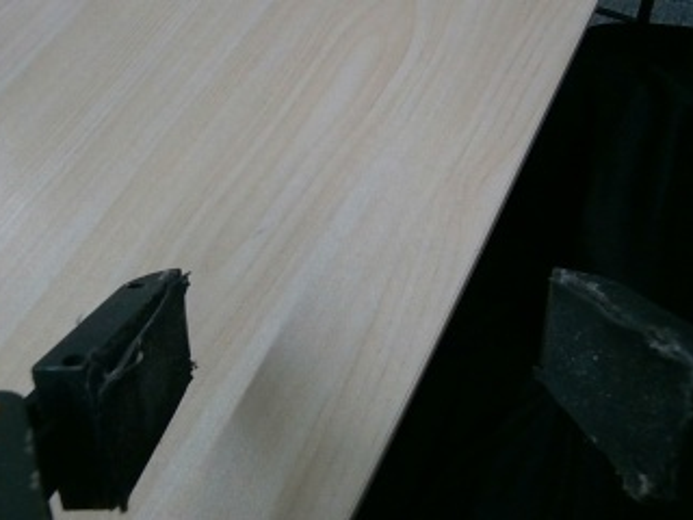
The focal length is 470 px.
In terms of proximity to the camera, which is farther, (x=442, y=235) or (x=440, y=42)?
(x=440, y=42)

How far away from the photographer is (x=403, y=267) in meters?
0.13

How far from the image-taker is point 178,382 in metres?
0.09

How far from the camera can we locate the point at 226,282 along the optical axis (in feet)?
0.44

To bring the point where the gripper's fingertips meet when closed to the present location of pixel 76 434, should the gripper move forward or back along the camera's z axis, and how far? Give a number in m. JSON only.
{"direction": "back", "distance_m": 0.052}

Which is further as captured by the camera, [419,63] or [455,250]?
[419,63]

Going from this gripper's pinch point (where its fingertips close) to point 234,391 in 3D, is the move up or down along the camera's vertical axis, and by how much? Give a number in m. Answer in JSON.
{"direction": "down", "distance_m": 0.027}

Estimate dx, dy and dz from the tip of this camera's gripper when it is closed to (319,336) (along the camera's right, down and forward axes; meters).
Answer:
(-0.012, 0.013, 0.012)

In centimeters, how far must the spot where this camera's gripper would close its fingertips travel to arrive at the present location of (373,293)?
1.5

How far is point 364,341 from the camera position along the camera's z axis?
0.12 metres

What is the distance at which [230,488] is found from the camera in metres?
0.11

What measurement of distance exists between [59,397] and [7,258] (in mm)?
113

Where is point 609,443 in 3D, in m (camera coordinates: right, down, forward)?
(0.043, 0.030, 0.078)

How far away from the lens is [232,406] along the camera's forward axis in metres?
0.12

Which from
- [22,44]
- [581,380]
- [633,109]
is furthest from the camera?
[633,109]

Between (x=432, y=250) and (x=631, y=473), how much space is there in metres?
0.07

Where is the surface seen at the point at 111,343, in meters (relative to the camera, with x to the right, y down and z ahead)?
(-0.034, 0.012, 0.067)

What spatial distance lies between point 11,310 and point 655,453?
0.16 meters

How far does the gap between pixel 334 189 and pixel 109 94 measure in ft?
0.33

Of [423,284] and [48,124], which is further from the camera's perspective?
[48,124]

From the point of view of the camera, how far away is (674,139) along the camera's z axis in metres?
0.21

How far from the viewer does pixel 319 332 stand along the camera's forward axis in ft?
0.41

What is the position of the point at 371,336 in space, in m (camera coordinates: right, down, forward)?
(0.006, 0.020, 0.124)

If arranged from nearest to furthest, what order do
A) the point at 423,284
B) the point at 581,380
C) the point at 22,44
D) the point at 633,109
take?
the point at 581,380, the point at 423,284, the point at 22,44, the point at 633,109

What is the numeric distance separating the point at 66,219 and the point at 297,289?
0.08m

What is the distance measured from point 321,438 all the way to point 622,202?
17.1 cm

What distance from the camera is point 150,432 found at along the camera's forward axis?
7.7 centimetres
